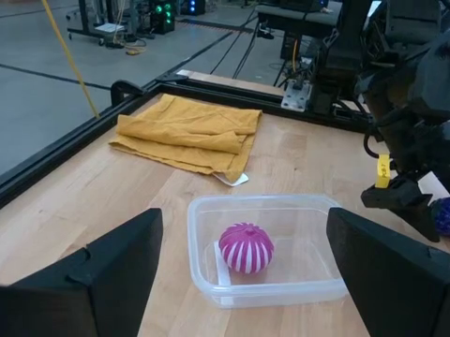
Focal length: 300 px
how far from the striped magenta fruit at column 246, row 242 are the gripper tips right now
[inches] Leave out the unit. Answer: 8
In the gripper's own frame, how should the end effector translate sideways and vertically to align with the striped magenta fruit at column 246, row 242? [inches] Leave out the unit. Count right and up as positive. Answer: 1, -5
